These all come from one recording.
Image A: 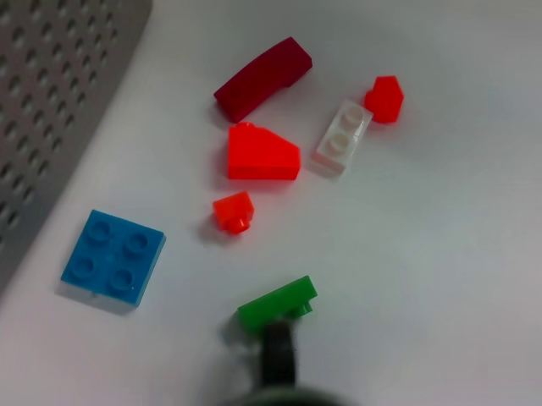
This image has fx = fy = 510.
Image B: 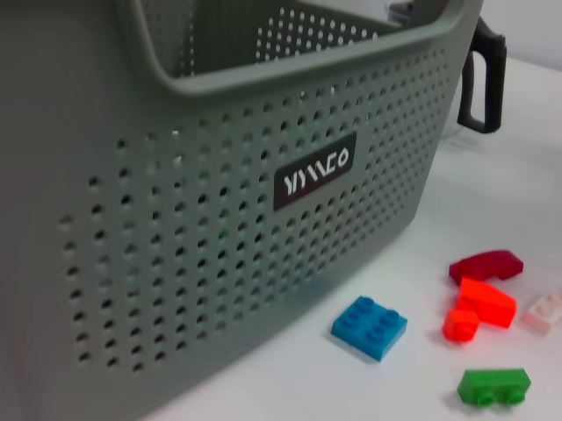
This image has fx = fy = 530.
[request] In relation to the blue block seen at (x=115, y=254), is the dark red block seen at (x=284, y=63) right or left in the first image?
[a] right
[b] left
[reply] [a] right
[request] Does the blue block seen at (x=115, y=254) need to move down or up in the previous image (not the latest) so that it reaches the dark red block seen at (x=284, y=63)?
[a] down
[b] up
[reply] [b] up
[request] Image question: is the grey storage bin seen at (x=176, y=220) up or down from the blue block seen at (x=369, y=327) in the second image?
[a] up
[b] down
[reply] [a] up
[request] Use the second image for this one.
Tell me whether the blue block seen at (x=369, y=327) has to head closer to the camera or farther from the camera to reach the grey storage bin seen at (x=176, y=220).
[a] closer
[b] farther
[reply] [a] closer
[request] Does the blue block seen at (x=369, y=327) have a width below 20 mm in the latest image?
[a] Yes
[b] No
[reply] [b] No
